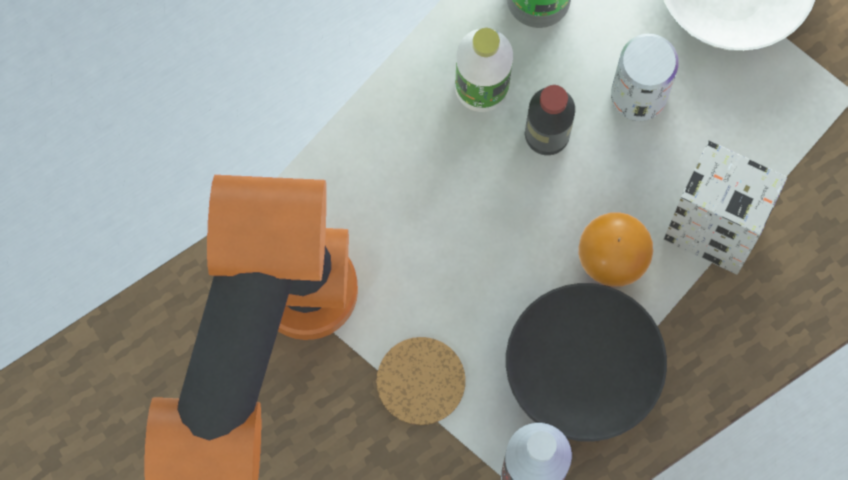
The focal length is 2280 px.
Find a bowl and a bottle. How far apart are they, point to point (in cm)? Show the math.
Bowl: pixel (586, 361), depth ~ 256.9 cm
Bottle: pixel (549, 120), depth ~ 253.2 cm
Difference in the image plane ~ 27.3 cm
Depth difference = 256.9 - 253.2 = 3.7 cm
Straight-line distance = sqrt(difference in the image plane**2 + depth difference**2) = sqrt(27.3**2 + 3.7**2) = 27.5 cm
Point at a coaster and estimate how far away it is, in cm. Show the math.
Pixel: (421, 380)
Edges: (377, 381), (465, 381)
Size in the image = 465 - 377 = 88 px
Actual size ~ 9.9 cm
Depth = focal length * actual size / size in the image = 2280 * 9.9 / 88 = 256.5 cm
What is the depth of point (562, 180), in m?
2.63
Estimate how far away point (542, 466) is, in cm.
236.9
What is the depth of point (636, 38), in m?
2.54
